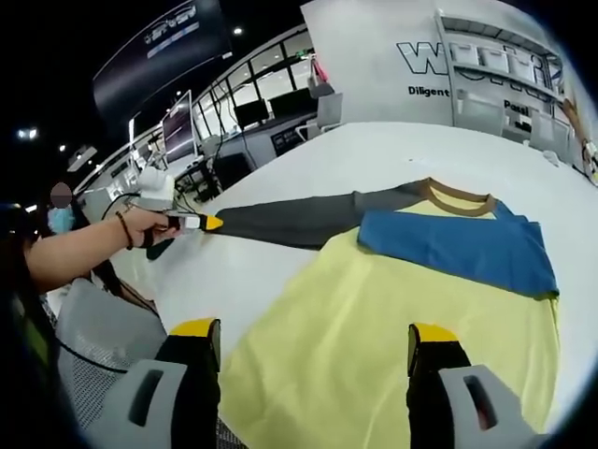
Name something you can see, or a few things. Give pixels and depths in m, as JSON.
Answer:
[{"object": "tan-edged collar", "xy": [458, 195], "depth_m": 0.266}, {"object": "garment", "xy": [374, 309], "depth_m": 0.179}, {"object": "blue sleeve", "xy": [458, 245], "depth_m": 0.199}]

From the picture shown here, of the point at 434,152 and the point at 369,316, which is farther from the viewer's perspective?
the point at 434,152

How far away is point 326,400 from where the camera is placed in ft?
0.395

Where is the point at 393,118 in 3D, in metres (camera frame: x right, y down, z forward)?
(1.104, -1.531, 2.118)

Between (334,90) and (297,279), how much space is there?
2.796 m

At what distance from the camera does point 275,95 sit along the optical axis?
3352 millimetres

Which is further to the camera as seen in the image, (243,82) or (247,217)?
(243,82)

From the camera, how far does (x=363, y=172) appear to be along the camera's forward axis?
16.71 inches

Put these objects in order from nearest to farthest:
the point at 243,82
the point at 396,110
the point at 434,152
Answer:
1. the point at 434,152
2. the point at 396,110
3. the point at 243,82

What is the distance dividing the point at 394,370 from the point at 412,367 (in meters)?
0.077

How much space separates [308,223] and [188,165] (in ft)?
1.518

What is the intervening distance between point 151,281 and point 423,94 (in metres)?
2.880

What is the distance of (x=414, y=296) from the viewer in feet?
0.575

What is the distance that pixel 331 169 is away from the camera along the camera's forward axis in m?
0.477

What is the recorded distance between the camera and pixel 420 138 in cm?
56.2

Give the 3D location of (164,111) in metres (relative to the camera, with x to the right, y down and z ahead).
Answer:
(-4.194, -3.536, 3.699)

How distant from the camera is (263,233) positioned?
0.332 metres

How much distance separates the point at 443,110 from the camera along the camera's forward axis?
1671 millimetres
